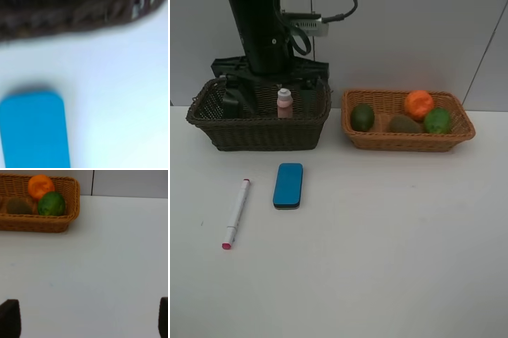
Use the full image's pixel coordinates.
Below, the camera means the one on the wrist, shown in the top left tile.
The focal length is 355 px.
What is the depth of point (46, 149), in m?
0.262
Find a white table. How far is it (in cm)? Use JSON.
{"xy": [152, 111], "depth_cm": 27.2}
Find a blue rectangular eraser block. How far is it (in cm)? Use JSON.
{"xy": [35, 160], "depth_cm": 26.4}
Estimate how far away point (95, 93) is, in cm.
26.8
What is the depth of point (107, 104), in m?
0.270
